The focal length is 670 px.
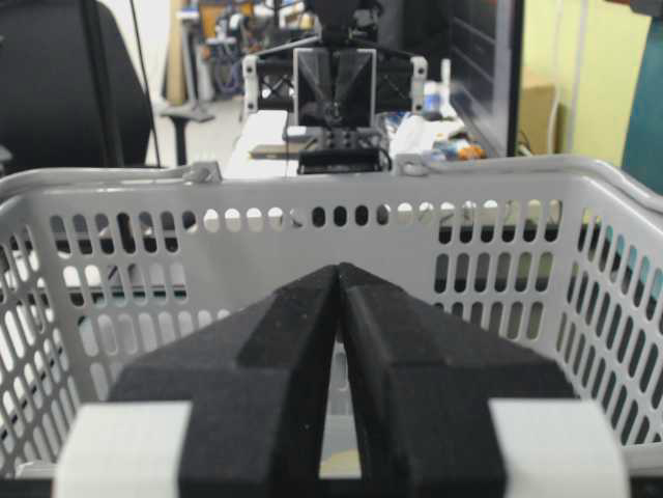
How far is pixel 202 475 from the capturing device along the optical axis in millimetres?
68

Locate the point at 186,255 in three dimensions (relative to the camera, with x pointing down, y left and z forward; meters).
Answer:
(-0.002, 0.091, 0.437)

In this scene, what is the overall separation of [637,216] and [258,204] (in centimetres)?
22.0

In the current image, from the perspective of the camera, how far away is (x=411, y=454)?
0.071 metres

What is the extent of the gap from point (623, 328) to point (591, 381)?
4.5cm

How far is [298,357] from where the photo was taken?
0.308 feet

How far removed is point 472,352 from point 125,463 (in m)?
0.045

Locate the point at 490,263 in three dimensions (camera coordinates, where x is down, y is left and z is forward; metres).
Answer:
(0.003, -0.107, 0.443)

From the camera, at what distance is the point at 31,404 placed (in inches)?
15.67

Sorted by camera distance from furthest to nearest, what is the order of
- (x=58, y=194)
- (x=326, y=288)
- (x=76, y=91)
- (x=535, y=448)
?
(x=76, y=91) → (x=58, y=194) → (x=326, y=288) → (x=535, y=448)

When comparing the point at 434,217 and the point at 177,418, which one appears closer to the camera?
the point at 177,418

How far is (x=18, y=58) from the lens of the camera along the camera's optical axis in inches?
48.79

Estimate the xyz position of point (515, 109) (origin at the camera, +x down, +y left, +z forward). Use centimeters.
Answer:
(-16.3, -20.6, 73.7)

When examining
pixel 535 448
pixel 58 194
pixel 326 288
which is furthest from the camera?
pixel 58 194

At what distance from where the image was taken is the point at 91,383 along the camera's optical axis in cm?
46.9

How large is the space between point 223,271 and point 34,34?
101.2 cm

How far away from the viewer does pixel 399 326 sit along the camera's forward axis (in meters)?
0.104

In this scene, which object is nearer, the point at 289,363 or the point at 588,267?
the point at 289,363

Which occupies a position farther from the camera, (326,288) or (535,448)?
(326,288)

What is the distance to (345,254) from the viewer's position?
440mm

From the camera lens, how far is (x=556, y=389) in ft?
0.261
